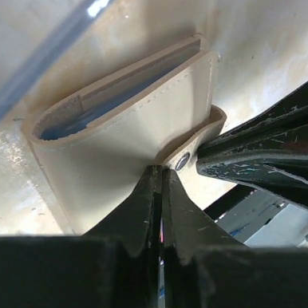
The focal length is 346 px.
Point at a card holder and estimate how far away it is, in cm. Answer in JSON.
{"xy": [127, 133], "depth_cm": 12.3}
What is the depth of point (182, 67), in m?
0.124
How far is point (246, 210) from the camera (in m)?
0.342
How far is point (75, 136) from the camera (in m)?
0.109
